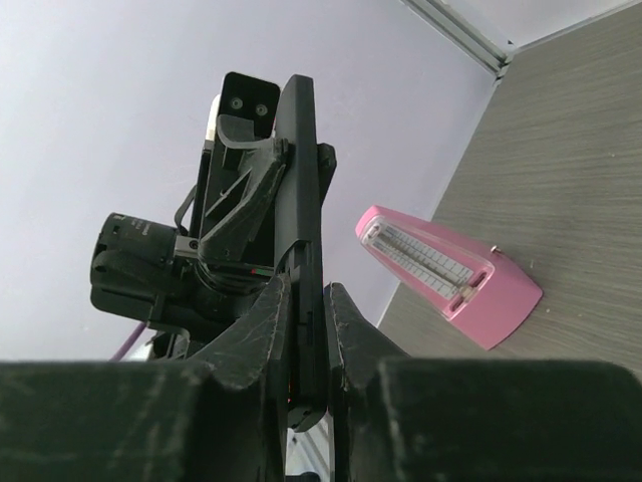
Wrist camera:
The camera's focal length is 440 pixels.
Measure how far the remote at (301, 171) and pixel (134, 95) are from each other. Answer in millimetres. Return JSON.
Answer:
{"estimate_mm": 588}
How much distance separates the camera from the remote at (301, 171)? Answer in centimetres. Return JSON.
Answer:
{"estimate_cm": 16.9}
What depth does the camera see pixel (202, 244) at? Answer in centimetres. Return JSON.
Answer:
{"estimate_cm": 21.9}
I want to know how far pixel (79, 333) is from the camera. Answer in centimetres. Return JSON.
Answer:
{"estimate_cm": 65.6}
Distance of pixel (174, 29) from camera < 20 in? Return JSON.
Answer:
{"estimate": false}
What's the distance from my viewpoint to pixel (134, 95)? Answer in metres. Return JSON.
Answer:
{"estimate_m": 0.652}
